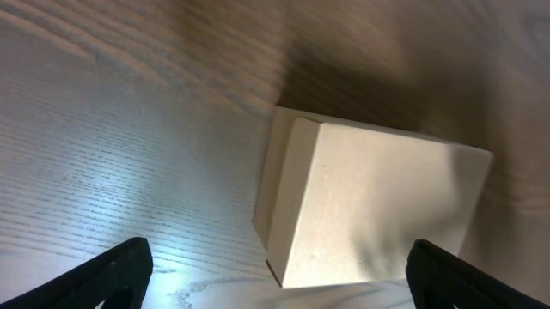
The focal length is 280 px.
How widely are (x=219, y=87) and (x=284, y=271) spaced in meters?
0.171

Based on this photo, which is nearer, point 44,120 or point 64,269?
point 44,120

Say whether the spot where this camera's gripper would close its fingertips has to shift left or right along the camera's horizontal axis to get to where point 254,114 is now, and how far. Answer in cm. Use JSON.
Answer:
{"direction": "left", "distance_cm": 2.2}

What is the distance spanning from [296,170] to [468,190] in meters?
0.173

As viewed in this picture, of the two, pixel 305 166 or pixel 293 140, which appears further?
pixel 293 140

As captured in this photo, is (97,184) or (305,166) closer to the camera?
(305,166)

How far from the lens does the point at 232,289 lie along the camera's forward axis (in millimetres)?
327

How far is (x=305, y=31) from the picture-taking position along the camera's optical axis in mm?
273

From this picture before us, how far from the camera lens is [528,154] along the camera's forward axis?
452mm

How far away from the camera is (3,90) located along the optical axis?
0.681 feet

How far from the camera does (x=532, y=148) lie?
1.478 feet

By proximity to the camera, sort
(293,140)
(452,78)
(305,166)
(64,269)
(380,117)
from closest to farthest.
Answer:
(305,166) < (293,140) < (64,269) < (380,117) < (452,78)

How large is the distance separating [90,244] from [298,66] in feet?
0.861

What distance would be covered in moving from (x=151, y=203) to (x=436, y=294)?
25.2 cm

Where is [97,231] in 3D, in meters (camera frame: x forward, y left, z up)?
(0.258, 0.168, -0.071)

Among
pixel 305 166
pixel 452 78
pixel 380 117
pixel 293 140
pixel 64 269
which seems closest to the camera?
pixel 305 166

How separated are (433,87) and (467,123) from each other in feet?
0.289

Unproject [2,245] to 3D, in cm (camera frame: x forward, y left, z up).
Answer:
(23.5, 23.4, -7.7)

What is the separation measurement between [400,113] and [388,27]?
101 millimetres

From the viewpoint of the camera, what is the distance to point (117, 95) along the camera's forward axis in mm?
233

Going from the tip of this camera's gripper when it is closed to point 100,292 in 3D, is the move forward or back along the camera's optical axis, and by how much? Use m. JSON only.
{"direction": "back", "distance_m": 0.025}

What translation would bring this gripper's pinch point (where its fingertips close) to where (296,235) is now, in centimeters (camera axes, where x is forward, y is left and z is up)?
(11.5, -1.5, -2.7)

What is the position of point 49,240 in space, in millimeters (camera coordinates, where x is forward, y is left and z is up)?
(247, 204, -77)

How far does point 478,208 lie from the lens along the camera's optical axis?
446mm

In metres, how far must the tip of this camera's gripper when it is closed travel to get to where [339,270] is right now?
0.162

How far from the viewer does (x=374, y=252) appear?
0.242 metres

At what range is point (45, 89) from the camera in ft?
0.708
